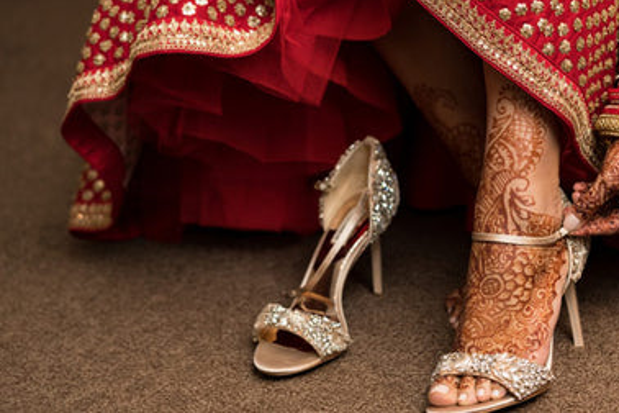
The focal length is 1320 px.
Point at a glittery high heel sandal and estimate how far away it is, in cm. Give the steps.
Position in the image: (331, 264)
Edges: (282, 374), (382, 148)
Span in the image = √((382 − 282)² + (374 − 148)²) = 247 px
True span ≈ 19.8 cm
Depth = focal length × true span / span in the image = 1320 × 19.8 / 247 = 105.8 cm
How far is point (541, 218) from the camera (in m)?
0.973
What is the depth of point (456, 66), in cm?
105.9
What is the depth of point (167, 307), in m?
1.110
